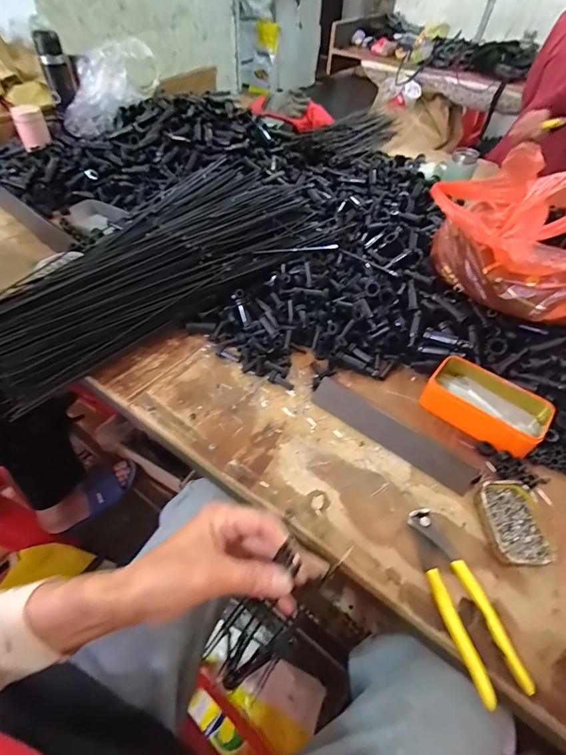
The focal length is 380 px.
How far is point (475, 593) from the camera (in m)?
0.37
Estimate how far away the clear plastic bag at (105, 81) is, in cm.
98.2
